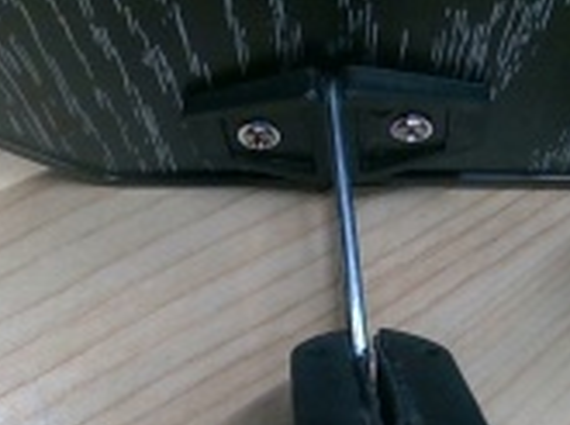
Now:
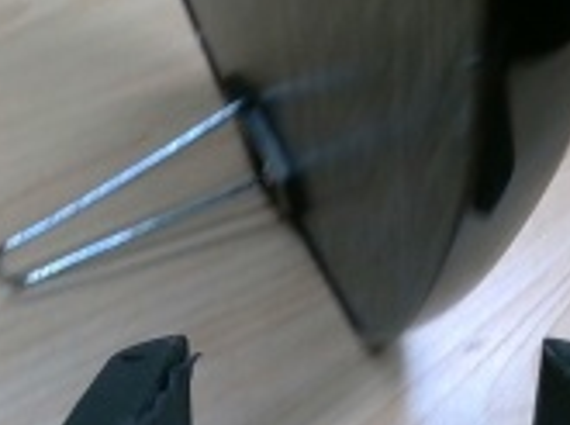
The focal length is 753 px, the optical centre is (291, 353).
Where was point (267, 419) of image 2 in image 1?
out of view
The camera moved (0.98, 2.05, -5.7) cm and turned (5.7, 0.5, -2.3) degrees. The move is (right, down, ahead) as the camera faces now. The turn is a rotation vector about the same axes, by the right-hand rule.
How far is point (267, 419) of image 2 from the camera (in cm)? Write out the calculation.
Match in image 1: out of view, so can't triangulate
Depth ≈ 16.2 cm
